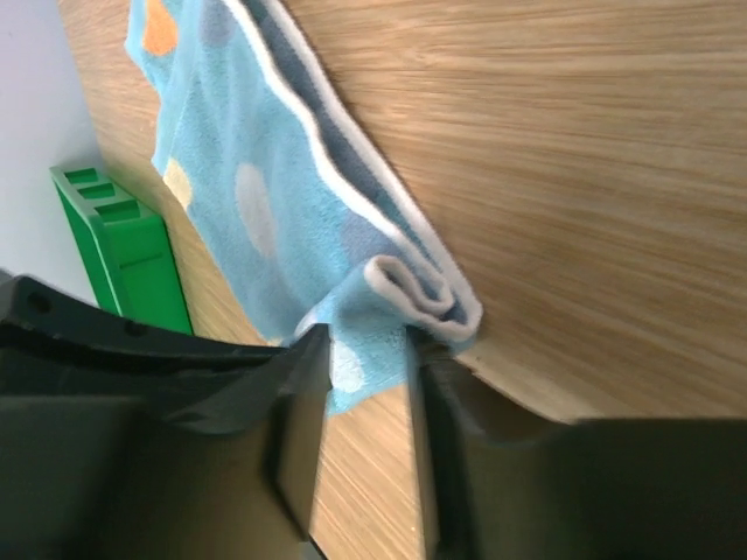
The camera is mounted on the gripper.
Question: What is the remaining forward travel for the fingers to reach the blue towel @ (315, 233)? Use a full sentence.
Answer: The forward distance from the fingertips along the approach axis to the blue towel is 3.7 cm.

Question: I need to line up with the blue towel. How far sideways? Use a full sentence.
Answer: The lateral move that lines the hand up with the blue towel is 1.9 cm to the left.

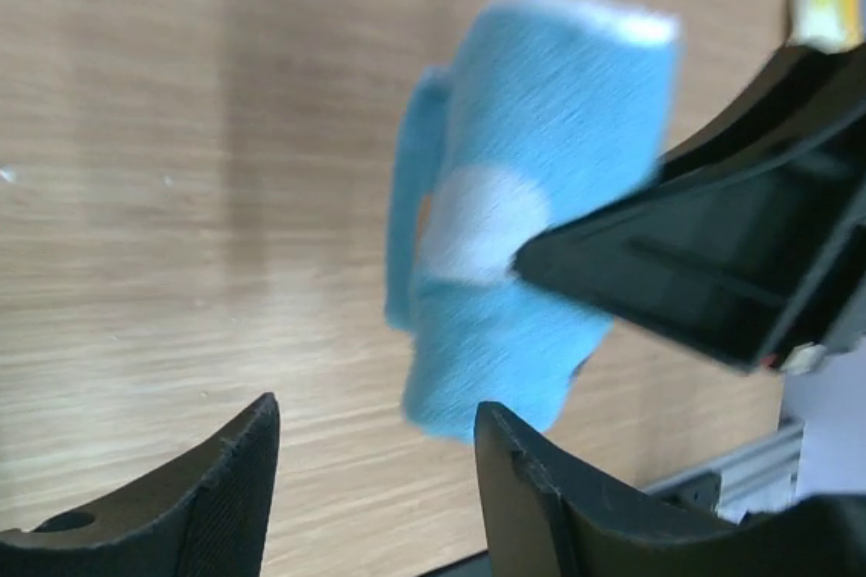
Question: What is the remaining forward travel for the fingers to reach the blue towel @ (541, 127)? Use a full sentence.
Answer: The forward distance from the fingertips along the approach axis to the blue towel is 7.1 cm.

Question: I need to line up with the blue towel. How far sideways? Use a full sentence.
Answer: The lateral move that lines the hand up with the blue towel is 4.5 cm to the right.

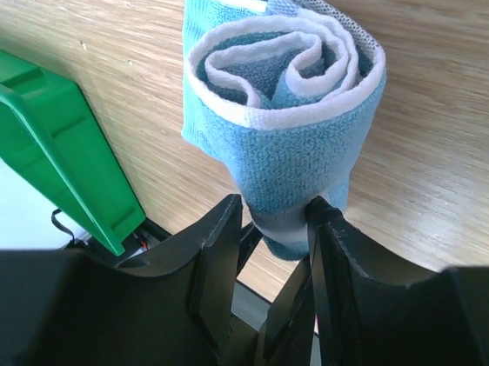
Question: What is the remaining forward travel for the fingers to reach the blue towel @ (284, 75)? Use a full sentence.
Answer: The forward distance from the fingertips along the approach axis to the blue towel is 0.9 cm.

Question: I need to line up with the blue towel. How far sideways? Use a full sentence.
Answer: The lateral move that lines the hand up with the blue towel is 0.4 cm to the right.

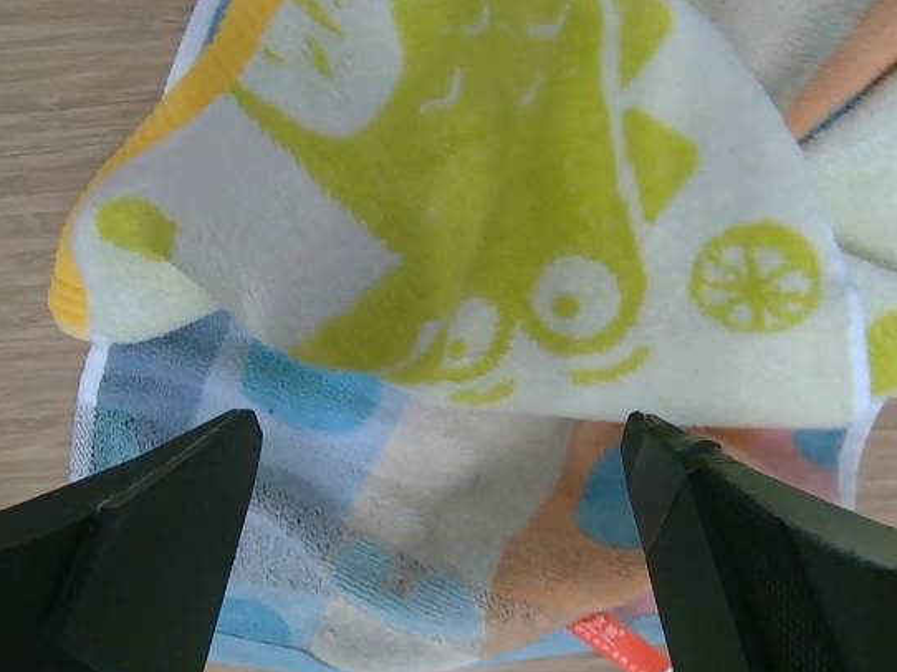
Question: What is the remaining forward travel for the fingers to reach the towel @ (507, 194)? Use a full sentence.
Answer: The forward distance from the fingertips along the approach axis to the towel @ (507, 194) is 5.6 cm.

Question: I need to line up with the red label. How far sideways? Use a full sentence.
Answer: The lateral move that lines the hand up with the red label is 5.8 cm to the right.

